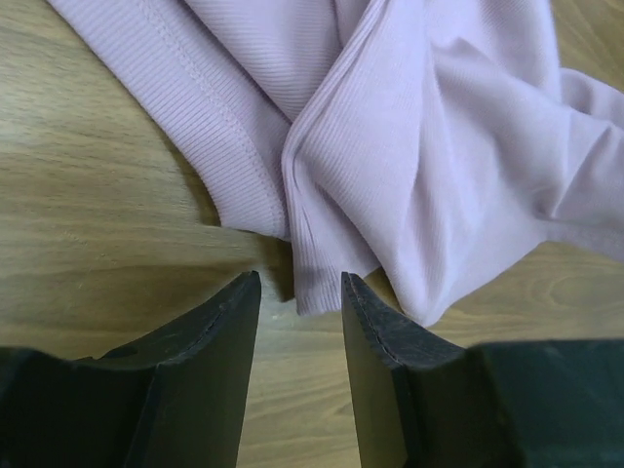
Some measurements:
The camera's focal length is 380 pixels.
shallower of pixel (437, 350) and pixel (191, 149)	pixel (437, 350)
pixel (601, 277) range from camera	366 millimetres
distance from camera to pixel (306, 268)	157 millimetres
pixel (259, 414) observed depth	179 millimetres
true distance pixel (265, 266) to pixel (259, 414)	72 millimetres
